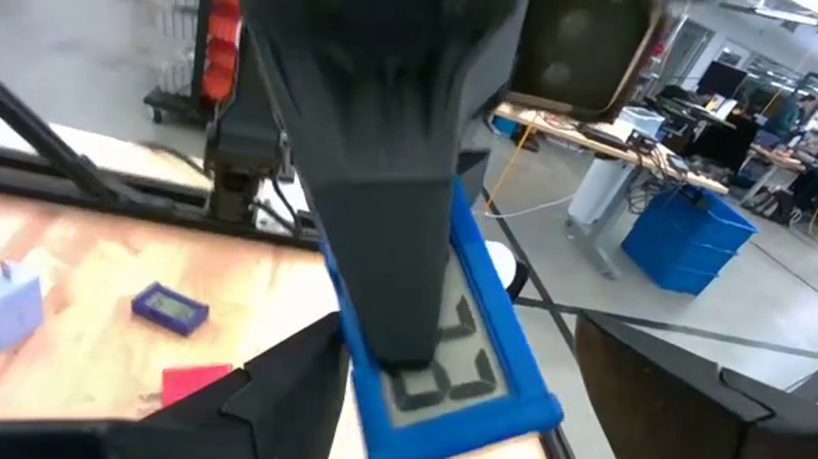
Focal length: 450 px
### If you walked around to the far side and faced the camera, would the red block located at column 186, row 380 be on your left or right relative to the grey digit display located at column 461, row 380?
right

### If you pull the red block located at column 186, row 380 toward the centre of the photo, on which side of it are you, right or left?
right

### If the grey digit display stays put and the small blue block located at column 7, row 300 is nudged sideways toward it, is the small blue block located at column 7, row 300 nudged right or left?
right

### If the only one of the grey digit display and the red block located at column 186, row 380 left unmoved is the one nearest the lens, is the grey digit display left unmoved?
yes

### Towing the red block located at column 186, row 380 and the grey digit display away from the lens together, is the grey digit display the trailing one?
yes

